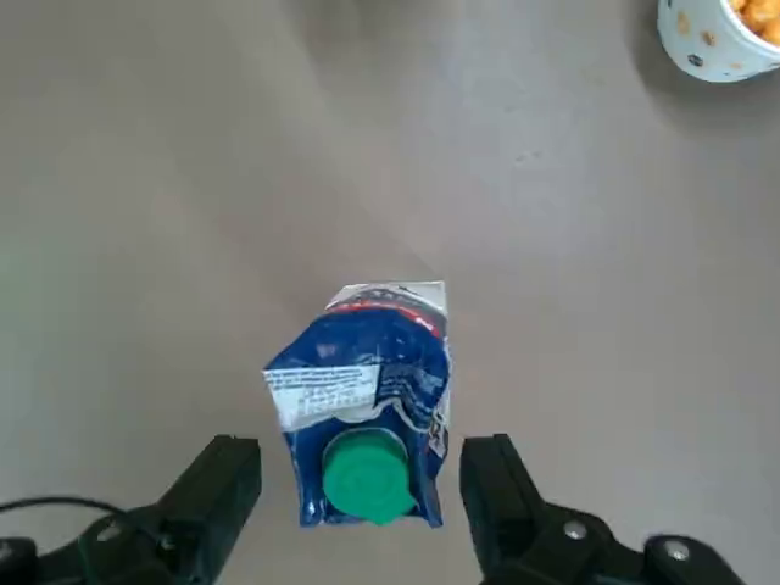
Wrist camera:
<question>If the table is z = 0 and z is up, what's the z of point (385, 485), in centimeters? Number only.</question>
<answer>18.8</answer>
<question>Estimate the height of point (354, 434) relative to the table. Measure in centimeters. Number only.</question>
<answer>18.8</answer>
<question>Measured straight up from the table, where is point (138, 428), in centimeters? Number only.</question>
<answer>0.0</answer>
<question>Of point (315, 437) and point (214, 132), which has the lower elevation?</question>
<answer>point (214, 132)</answer>
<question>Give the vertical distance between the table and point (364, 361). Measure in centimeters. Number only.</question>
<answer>19.2</answer>
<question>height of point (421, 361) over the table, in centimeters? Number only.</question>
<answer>18.6</answer>
